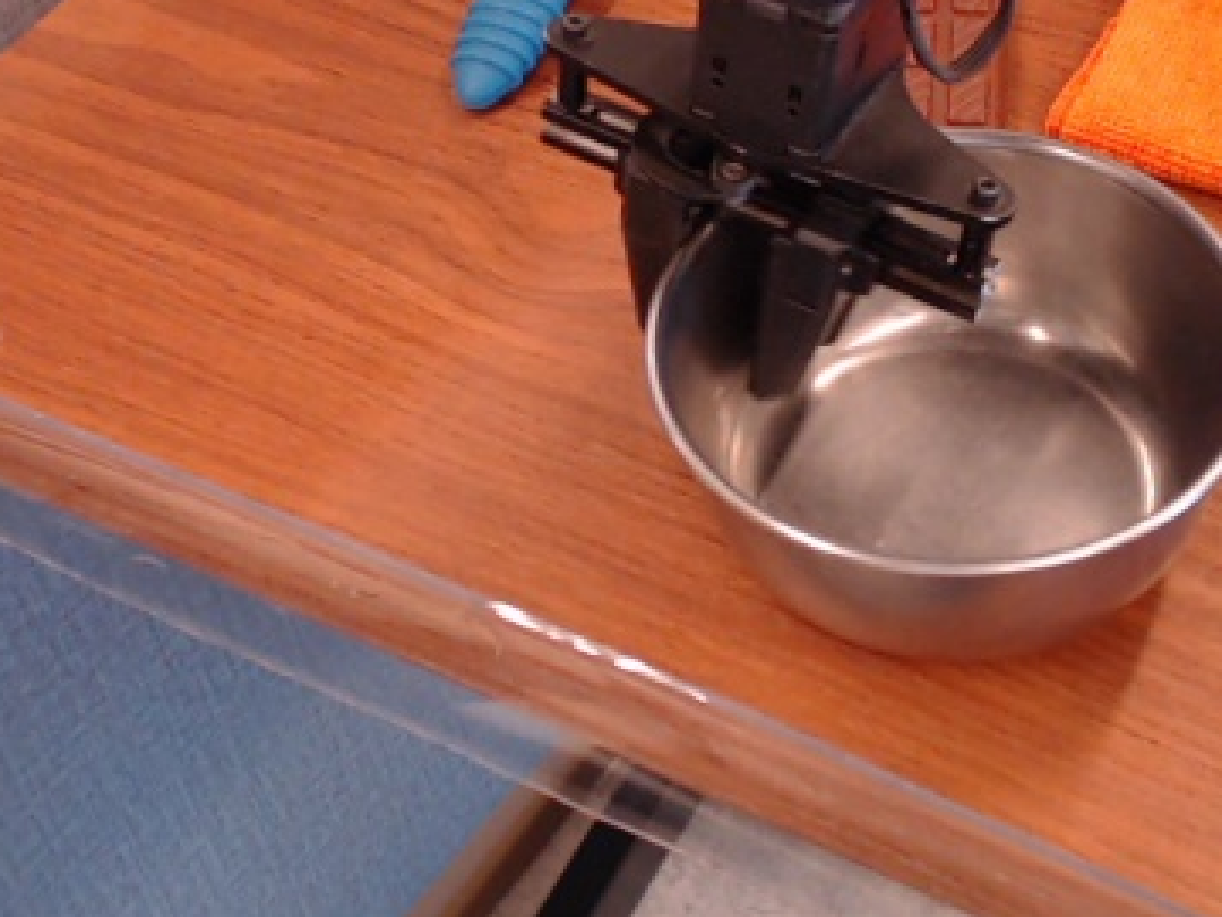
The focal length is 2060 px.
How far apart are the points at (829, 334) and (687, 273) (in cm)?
4.0
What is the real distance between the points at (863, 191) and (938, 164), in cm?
1.7
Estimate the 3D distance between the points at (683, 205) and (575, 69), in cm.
3.6
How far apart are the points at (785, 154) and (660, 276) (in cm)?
4.9
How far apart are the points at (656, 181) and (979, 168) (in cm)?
6.5
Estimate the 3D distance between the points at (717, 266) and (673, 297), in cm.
2.2
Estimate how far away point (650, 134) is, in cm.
42.1
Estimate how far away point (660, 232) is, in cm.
42.3
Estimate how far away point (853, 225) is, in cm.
40.8
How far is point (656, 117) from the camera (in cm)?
42.0
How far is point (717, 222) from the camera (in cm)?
44.8
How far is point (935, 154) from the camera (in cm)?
40.4
